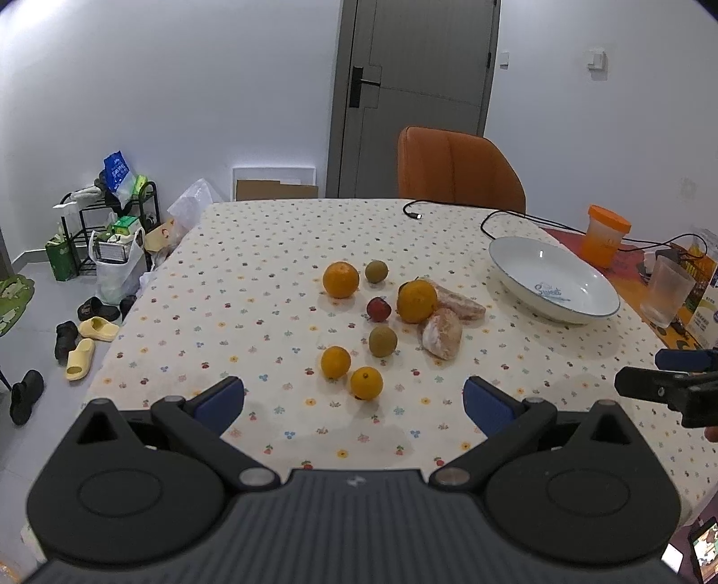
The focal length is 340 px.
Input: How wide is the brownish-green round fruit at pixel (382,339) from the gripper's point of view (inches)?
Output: 1.0 inches
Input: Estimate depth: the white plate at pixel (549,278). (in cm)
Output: 44.5 centimeters
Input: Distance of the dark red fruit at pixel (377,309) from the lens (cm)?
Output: 32.4 centimeters
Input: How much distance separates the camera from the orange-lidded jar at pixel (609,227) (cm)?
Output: 50.3 centimeters
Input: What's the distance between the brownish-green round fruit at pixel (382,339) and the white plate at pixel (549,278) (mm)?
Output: 323 millimeters
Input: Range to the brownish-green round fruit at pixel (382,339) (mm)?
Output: 283 millimeters
